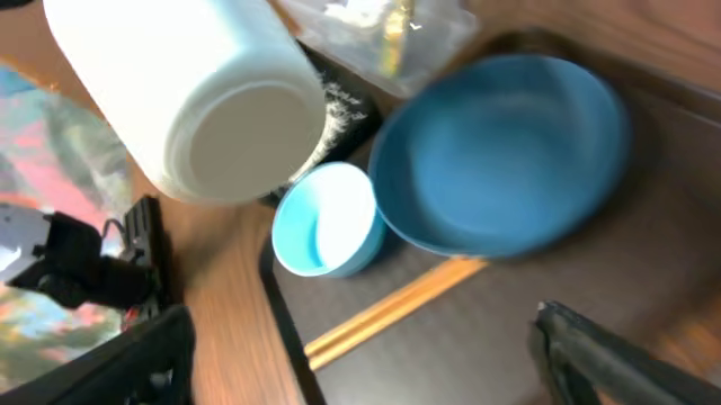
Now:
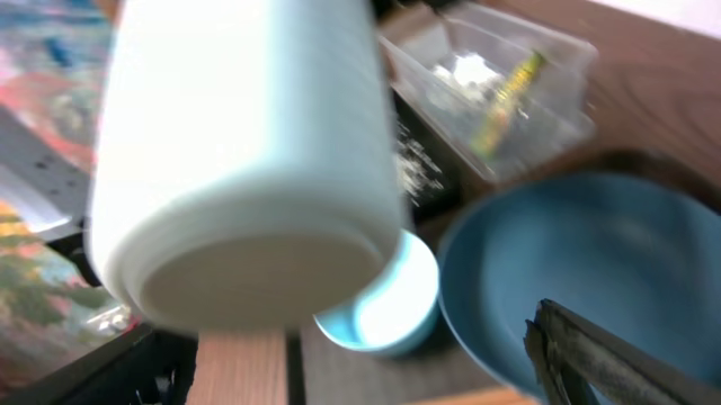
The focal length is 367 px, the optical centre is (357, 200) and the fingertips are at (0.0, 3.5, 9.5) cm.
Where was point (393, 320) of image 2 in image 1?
[346, 237]
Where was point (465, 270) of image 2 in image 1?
[397, 177]
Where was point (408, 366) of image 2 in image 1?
[372, 273]
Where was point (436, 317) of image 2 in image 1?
[382, 227]
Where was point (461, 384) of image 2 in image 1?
[417, 271]
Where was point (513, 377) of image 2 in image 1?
[456, 247]
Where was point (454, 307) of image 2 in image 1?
[394, 211]
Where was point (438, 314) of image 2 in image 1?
[382, 223]
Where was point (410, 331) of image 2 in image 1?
[364, 241]
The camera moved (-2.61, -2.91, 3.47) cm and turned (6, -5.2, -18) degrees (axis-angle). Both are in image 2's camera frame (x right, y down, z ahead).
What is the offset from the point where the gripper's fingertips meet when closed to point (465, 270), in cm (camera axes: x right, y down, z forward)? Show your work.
Match in image 1: (397, 177)
Lens distortion: small
Corrected for the turn = (397, 177) rotated by (-6, 5.2, 18) degrees = (430, 234)
Parallax in y = 234 - 270 = -36 px
Pixels from centre = 234 - 200 = 34 px
Depth = (focal length × move down - pixels from centre × move ahead) / parallax = (367 × (-2.91) - 34 × 3.47) / (-36) = (-1067.97 - 117.98) / (-36) = -1185.95 / (-36) = 32.9 cm
Right of the camera = (x - centre x) × depth / focal length = (465 - 357) × 32.9 / 367 = 9.7 cm
Down from the camera = (y - centre y) × depth / focal length = (270 - 200) × 32.9 / 367 = 6.3 cm
Offset = (right, down, depth) - fingertips = (9.7, 6.3, 32.9) - (0.0, 3.5, 9.5) = (9.7, 2.8, 23.4) cm
Between the fingers? no
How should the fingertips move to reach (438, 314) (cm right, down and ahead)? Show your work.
Match in image 1: (382, 223)
Lens distortion: small
Corrected for the turn = (382, 223) rotated by (-6, 5.2, 18) degrees = (401, 274)
Parallax in y = 274 - 314 = -40 px
Pixels from centre = 274 - 200 = 74 px
Depth = (focal length × move down - pixels from centre × move ahead) / parallax = (367 × (-2.91) - 74 × 3.47) / (-40) = (-1067.97 - 256.78) / (-40) = -1324.75 / (-40) = 33.1 cm
Right of the camera = (x - centre x) × depth / focal length = (438 - 357) × 33.1 / 367 = 7.3 cm
Down from the camera = (y - centre y) × depth / focal length = (314 - 200) × 33.1 / 367 = 10.3 cm
Offset = (right, down, depth) - fingertips = (7.3, 10.3, 33.1) - (0.0, 3.5, 9.5) = (7.3, 6.8, 23.6) cm
Between the fingers? no
